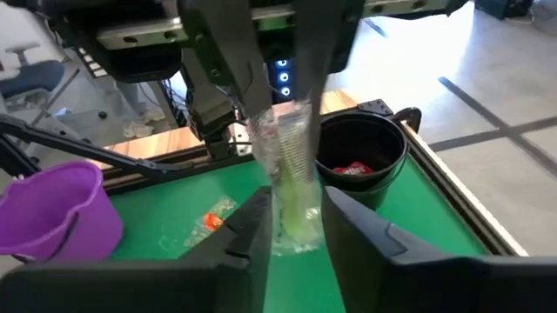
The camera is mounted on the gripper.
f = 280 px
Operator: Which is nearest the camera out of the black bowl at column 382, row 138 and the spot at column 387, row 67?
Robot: The black bowl at column 382, row 138.
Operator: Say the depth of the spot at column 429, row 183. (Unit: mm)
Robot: ~494 millimetres.
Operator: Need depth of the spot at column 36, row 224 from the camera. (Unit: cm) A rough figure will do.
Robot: ~47 centimetres.
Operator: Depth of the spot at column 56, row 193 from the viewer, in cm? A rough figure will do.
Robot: ~49 centimetres.
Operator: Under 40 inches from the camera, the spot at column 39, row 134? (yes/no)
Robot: Yes.
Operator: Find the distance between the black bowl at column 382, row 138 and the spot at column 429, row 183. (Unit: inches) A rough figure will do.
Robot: ~5 inches.
